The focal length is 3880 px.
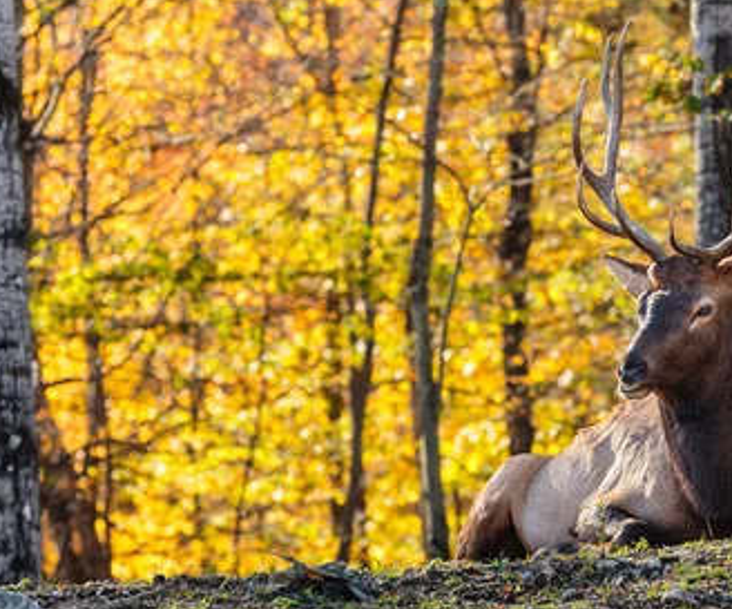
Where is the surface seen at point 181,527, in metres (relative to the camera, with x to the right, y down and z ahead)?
(-2.14, 2.60, 45.21)

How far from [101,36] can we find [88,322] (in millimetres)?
2873

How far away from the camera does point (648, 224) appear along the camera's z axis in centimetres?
4323

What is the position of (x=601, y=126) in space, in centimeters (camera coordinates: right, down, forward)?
(251, -190, 4129)

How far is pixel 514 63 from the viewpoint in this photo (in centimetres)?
4304

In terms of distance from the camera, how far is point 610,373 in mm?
40639

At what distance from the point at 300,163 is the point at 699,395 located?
27.1 m

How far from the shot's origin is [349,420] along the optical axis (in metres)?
44.5

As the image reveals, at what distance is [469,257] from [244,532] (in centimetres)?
442

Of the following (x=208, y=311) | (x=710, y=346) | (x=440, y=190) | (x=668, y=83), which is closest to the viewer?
(x=710, y=346)

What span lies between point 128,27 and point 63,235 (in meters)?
8.70

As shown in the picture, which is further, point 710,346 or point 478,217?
point 478,217

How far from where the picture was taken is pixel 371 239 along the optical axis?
38.0 meters

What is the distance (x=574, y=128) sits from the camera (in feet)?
57.5

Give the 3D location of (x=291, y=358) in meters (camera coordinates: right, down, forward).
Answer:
(-0.84, 0.60, 43.56)

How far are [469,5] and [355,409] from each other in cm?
466

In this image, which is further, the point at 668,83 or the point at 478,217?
the point at 478,217

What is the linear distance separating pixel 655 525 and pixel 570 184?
25.2 m

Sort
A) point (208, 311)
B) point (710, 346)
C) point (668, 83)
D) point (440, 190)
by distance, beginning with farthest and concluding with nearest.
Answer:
point (440, 190)
point (208, 311)
point (668, 83)
point (710, 346)

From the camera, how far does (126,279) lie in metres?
35.8

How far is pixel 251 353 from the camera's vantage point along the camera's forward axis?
4154 centimetres

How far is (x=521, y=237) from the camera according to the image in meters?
42.2

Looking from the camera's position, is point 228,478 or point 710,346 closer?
point 710,346
